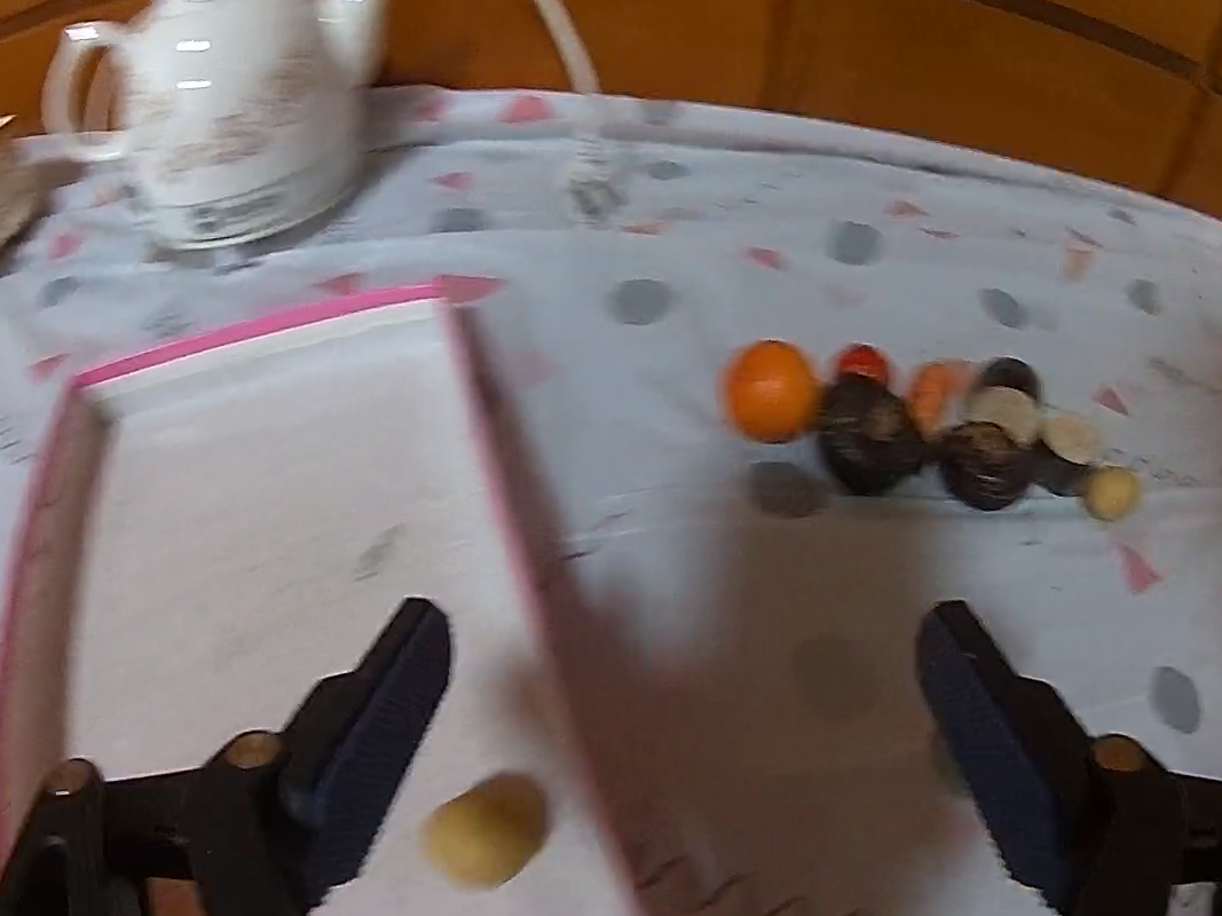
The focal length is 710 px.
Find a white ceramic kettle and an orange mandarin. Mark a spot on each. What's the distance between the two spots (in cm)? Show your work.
White ceramic kettle: pixel (231, 142), depth: about 28.9 cm
Orange mandarin: pixel (772, 391), depth: about 25.8 cm
Offset in the image plane: about 29.5 cm
Depth offset = 28.9 - 25.8 = 3.1 cm
Distance = sqrt(offset in the image plane^2 + depth offset^2) = sqrt(29.5^2 + 3.1^2) = 29.7 cm
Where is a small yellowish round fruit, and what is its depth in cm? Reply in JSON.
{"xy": [486, 831], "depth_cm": 14.2}
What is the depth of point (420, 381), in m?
0.28
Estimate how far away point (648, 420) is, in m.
0.28
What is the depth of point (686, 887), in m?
0.16
